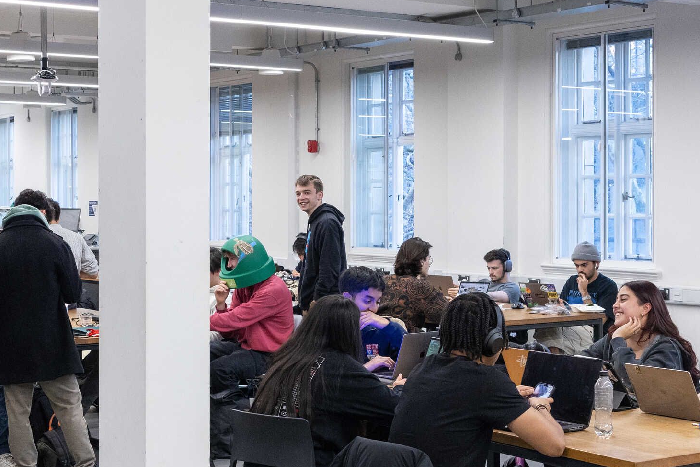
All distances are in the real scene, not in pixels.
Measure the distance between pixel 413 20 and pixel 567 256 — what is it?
8.76ft

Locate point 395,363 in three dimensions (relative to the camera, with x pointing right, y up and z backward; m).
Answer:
(0.22, -0.64, -5.68)

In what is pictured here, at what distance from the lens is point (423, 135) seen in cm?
1235

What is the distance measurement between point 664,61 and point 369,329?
17.3ft

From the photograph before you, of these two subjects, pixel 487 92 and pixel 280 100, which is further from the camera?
pixel 280 100

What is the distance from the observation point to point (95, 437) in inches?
279

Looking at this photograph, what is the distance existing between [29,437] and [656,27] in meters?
6.73

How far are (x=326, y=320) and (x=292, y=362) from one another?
19 centimetres

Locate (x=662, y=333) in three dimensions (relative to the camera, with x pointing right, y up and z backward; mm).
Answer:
(1327, -432, -5083)

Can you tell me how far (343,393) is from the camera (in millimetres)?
3985

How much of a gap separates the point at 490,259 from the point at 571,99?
7.80ft

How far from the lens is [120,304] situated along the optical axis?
11.3 ft

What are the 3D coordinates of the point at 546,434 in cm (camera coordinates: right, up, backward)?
(61, -62, -363)

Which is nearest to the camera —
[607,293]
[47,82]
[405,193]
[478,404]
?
[478,404]

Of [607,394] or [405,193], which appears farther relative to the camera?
[405,193]

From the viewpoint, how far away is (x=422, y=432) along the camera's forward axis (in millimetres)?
3646

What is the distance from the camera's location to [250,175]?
15.3 metres

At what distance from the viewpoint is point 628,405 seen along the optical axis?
15.1 feet

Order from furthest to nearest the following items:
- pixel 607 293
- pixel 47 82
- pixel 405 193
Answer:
1. pixel 405 193
2. pixel 47 82
3. pixel 607 293

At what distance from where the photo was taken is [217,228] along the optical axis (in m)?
16.0

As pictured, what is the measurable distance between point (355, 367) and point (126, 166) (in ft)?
3.73

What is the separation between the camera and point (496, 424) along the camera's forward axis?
12.0 ft

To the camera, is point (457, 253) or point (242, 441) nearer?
point (242, 441)
